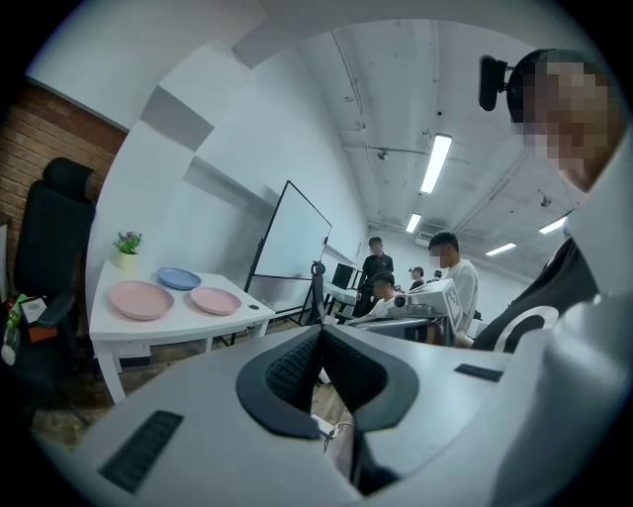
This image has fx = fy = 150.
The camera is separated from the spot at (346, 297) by 257 centimeters.
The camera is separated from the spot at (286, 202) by 137 centimeters.
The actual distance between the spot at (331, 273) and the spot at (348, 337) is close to 369 centimeters.
